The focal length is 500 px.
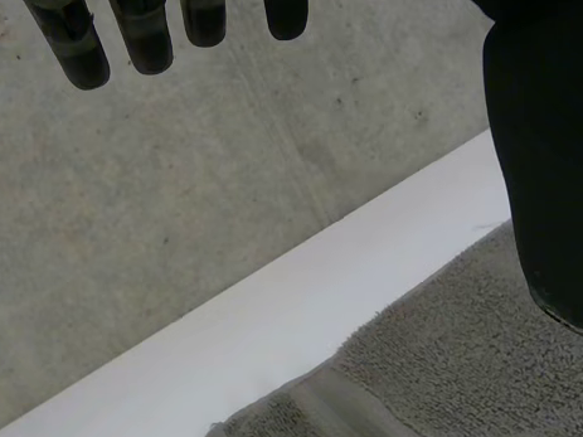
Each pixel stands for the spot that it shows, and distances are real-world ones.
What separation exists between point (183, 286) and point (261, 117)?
0.251 m

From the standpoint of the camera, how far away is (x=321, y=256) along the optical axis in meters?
0.617

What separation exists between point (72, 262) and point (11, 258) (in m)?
0.067

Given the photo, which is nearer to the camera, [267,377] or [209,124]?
[267,377]

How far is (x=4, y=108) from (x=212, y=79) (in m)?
0.247

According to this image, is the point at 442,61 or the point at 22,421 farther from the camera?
the point at 442,61

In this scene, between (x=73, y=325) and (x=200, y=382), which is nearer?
(x=200, y=382)

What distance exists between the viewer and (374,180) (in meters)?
0.739

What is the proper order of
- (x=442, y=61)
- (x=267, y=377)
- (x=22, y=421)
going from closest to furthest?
(x=267, y=377), (x=22, y=421), (x=442, y=61)

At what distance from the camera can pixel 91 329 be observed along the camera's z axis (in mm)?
631

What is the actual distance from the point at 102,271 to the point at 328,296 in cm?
30.7

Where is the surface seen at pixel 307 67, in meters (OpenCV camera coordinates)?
(0.023, -0.211, 0.694)

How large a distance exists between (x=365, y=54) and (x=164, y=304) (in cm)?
45.2

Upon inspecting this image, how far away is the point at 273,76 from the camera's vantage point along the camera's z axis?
0.680 metres

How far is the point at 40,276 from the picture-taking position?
23.95 inches

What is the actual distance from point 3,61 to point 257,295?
0.401 metres

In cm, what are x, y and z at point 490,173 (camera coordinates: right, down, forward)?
(25.2, -5.7, 61.8)

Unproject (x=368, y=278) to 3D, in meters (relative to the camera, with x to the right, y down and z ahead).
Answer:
(0.077, 0.060, 0.491)

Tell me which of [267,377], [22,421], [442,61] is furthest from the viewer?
[442,61]

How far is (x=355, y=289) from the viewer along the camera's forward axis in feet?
1.583

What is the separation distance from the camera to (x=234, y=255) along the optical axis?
2.239ft

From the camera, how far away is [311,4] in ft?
2.256

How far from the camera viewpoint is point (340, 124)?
716mm
